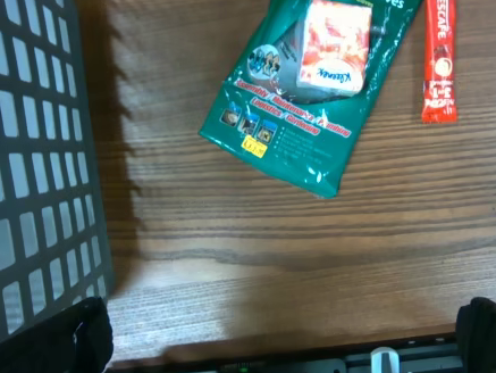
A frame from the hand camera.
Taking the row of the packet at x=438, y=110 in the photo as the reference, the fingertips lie below it.
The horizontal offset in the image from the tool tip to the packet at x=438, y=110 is 14.0 cm right.
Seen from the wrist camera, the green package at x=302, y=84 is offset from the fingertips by 1.2 cm right.
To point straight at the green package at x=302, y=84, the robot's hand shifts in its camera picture up.
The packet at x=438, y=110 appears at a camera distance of 34.4 cm.
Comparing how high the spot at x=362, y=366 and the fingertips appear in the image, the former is lower.
